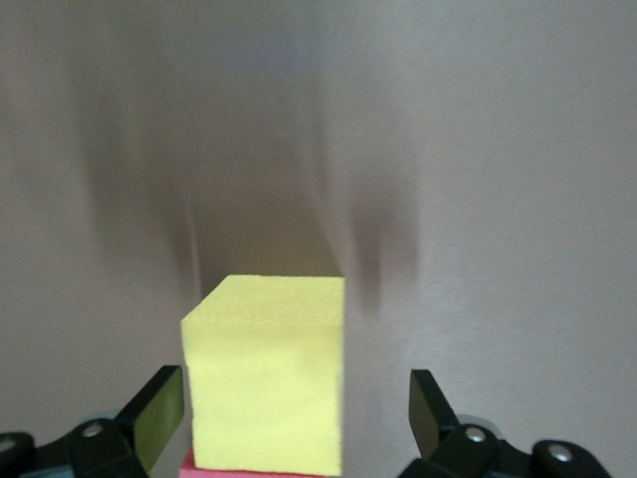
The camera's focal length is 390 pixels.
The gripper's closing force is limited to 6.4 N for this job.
Estimate how far point (337, 260) lies from the yellow block at (266, 382) in the physical scene. Report lengths in cm.
Answer:
7.3 centimetres
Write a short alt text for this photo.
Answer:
A robot gripper's open black jaws sit on either side of a stack of blocks on a plain grey surface.
Camera-to-yellow block at (266, 382) range, in cm?
Answer:
13.8 centimetres
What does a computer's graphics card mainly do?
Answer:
It processes and produces the images that are shown on the screen.
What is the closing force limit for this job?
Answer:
The closing force limit is 6.4 N.
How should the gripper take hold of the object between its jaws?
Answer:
Gently, by its opposite sides
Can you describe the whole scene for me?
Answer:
A yellow block rests on top of a pinkish-red one, which is only just visible at the bottom edge. Two black gripper jaws are open on either side of them. The background is a plain grey surface with soft, blurry shadows or reflections.
For this image, determine the depth of point (498, 334). Report lengths in cm.
Answer:
19.2 centimetres
Could you work out the distance between point (429, 284) and point (156, 151), in cm?
Answer:
14.8 centimetres
